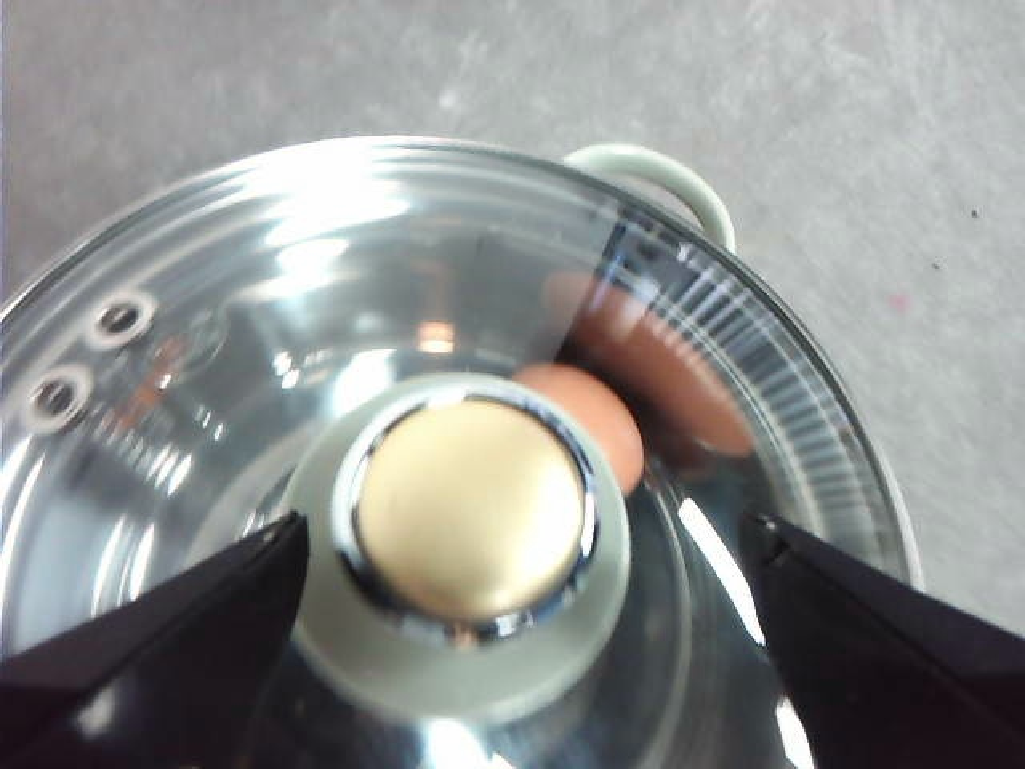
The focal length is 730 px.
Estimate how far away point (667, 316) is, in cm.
22.8
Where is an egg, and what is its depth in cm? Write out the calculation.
Position in the image: (582, 393)
Edges: (542, 364), (643, 467)
Size in the image = √((643 − 542)² + (467 − 364)²) = 144 px
Actual size ≈ 5.2 cm
Depth = focal length × actual size ÷ size in the image = 730 × 5.2 ÷ 144 = 26.4 cm
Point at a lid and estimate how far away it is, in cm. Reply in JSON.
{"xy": [521, 399], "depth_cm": 13.5}
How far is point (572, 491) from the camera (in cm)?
12.9
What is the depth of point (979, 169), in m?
0.439
